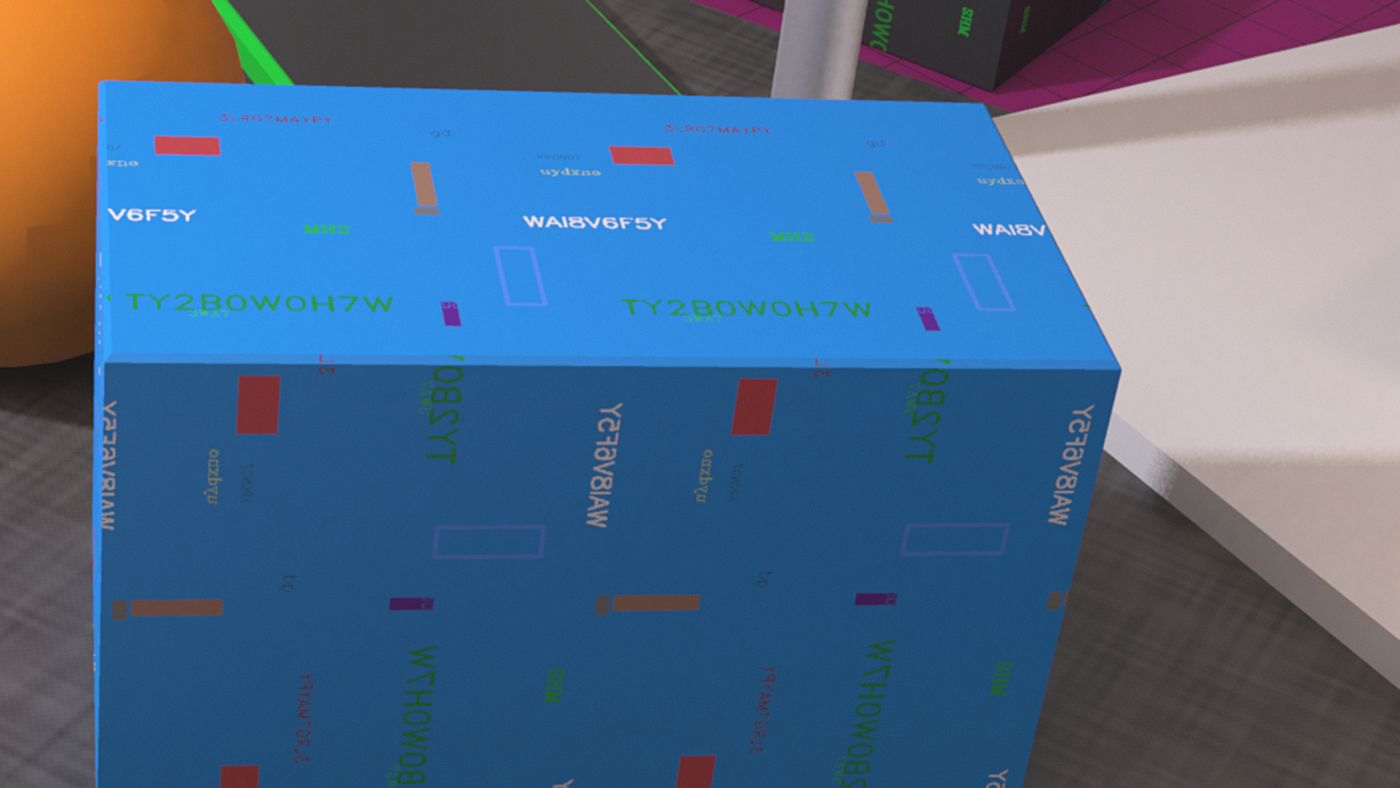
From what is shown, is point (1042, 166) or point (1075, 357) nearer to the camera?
point (1075, 357)

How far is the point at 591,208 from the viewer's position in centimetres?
37.3

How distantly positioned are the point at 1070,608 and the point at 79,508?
0.144 meters

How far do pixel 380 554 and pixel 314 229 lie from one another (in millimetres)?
40

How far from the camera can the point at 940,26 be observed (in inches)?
22.63

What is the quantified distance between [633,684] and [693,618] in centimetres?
1.2

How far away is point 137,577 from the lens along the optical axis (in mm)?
350

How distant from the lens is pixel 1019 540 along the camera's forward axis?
37.0 cm

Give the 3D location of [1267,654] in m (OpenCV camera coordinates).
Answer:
(0.083, 0.038, 0.435)

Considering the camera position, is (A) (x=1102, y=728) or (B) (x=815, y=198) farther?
(A) (x=1102, y=728)

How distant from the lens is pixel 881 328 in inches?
14.07

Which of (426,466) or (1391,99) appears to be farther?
(1391,99)

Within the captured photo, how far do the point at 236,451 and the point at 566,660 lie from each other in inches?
2.05

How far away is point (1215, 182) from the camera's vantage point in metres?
0.539

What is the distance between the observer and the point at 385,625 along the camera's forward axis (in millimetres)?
360

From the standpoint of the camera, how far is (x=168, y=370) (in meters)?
0.335

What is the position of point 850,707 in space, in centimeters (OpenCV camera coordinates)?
(1.9, 4.0, 38.1)
